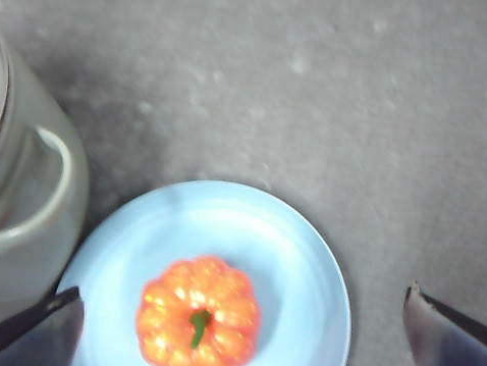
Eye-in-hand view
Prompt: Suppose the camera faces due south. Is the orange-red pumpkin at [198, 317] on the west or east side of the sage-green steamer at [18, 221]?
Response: west

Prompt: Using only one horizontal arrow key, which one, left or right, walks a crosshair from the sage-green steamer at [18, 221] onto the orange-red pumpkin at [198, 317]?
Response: right

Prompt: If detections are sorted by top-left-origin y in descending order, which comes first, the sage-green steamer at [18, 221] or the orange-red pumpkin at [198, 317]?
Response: the orange-red pumpkin

